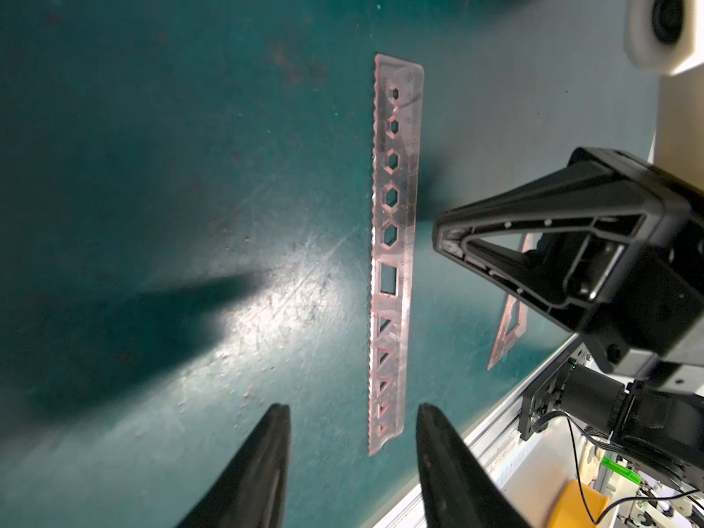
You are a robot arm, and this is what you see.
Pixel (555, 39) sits 21.1 cm from the camera.
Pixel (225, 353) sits 11.7 cm from the camera.
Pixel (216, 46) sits 9.1 cm from the camera.
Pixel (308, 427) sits 15.2 cm from the camera.
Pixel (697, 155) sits 10.0 cm from the camera.
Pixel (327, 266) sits 13.6 cm from the camera.
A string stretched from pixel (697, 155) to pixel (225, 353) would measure 18.3 cm.
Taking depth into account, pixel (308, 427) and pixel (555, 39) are 29.4 cm apart.
